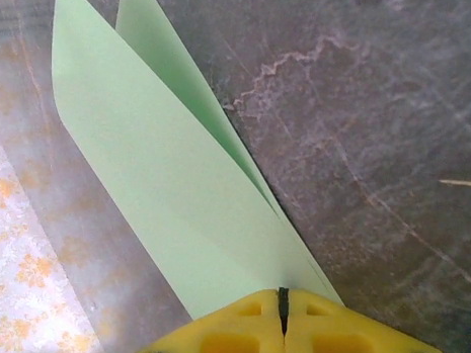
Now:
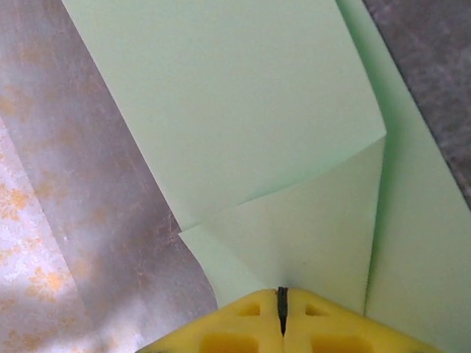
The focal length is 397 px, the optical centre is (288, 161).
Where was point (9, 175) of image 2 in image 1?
[34, 244]
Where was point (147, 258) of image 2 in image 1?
hidden
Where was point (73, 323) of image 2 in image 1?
out of view
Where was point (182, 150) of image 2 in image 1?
[204, 287]
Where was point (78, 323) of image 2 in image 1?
out of view
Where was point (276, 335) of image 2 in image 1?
on the gripper
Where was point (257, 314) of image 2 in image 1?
on the gripper
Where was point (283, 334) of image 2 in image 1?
on the gripper
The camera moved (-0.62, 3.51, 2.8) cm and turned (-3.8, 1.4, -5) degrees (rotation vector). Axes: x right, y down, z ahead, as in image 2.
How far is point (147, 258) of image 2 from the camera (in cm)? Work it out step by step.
Match in image 1: hidden, so can't triangulate
Depth by eye ≈ 18.9 cm
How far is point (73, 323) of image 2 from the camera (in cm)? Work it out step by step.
Match in image 1: out of view, so can't triangulate
Depth by eye ≈ 63.3 cm
